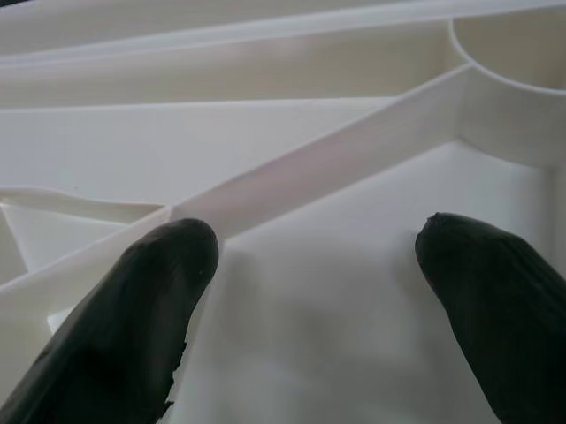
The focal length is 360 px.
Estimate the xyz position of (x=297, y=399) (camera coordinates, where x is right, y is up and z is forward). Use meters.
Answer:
(0.003, -0.053, 0.100)

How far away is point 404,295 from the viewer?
103 millimetres

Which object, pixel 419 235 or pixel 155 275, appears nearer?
pixel 155 275

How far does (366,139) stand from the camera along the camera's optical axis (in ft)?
0.358

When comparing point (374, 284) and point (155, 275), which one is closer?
point (155, 275)

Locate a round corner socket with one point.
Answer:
[508, 53]

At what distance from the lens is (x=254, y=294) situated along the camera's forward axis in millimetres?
116

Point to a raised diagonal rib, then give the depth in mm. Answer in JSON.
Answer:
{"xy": [336, 159], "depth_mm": 113}

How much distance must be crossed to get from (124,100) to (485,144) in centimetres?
15.1

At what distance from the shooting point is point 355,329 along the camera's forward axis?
0.104 meters

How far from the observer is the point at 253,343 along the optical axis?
11.0 cm

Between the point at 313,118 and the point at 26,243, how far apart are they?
12.8 centimetres

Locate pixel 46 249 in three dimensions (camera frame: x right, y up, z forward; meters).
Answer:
(-0.096, -0.016, 0.142)

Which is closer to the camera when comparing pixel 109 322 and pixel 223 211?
pixel 109 322

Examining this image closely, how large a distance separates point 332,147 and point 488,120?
1.82 inches

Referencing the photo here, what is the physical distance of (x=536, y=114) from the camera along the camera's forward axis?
0.095 m

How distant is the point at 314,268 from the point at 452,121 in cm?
6.3

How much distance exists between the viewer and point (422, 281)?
0.104 m

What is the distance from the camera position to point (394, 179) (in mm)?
118
